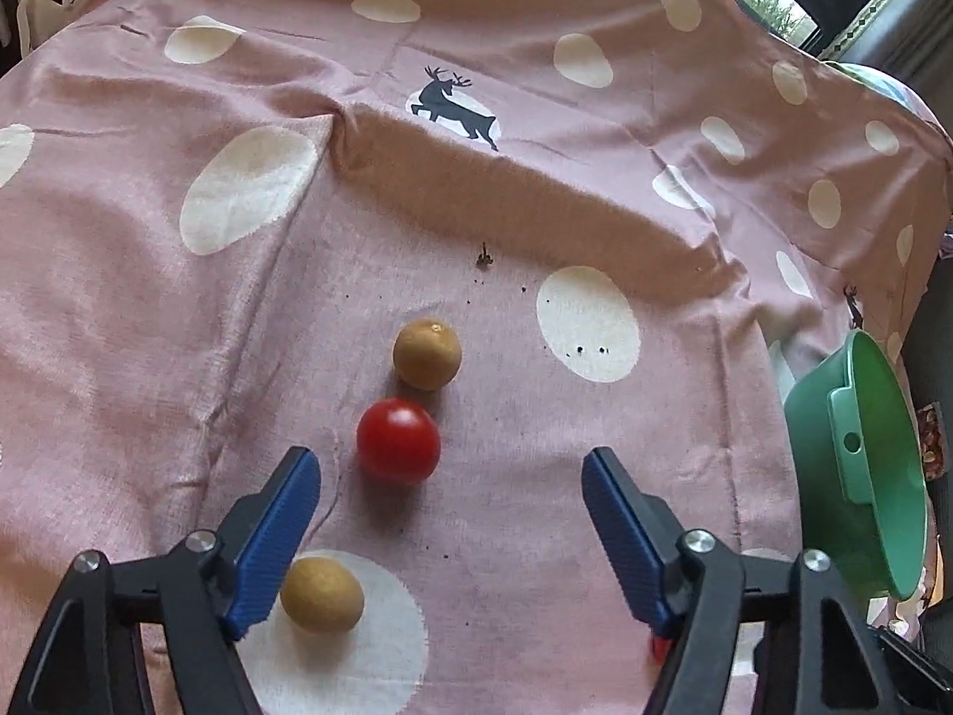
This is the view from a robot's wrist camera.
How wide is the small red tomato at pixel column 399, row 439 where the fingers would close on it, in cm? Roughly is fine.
3

